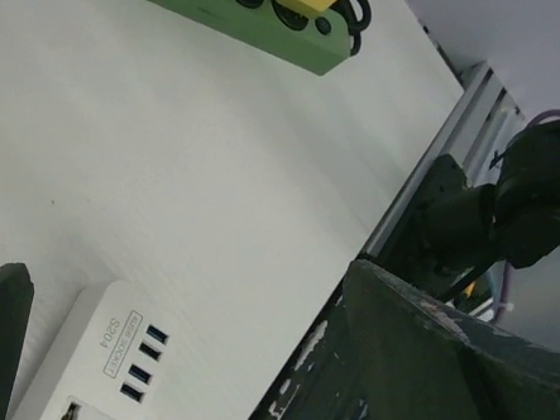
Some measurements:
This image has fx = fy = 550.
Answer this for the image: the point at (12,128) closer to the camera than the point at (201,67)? Yes.
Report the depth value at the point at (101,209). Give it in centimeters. 30.2 centimeters.
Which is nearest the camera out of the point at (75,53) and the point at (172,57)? The point at (75,53).
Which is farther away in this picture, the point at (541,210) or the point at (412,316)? The point at (541,210).
